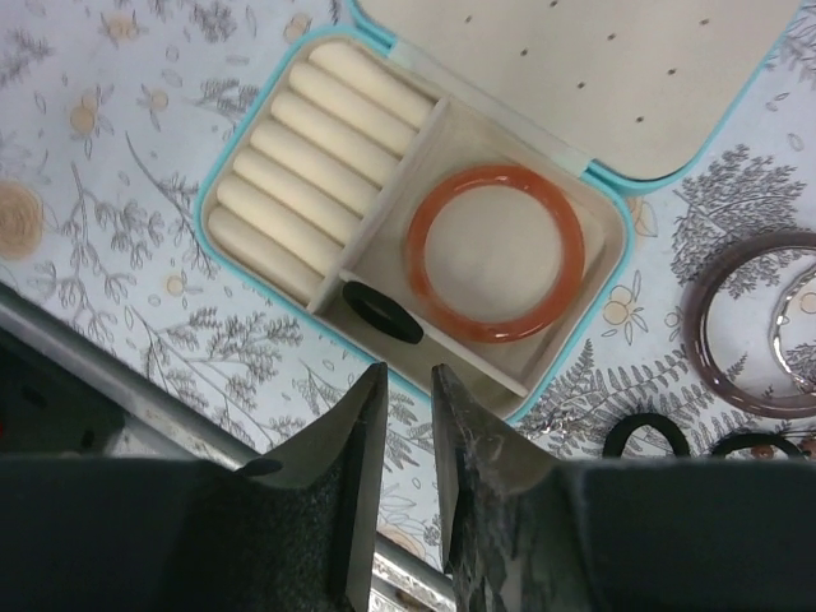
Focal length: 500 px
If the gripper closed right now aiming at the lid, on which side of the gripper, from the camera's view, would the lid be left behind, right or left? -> Right.
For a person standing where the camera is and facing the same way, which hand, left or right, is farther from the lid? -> Left.
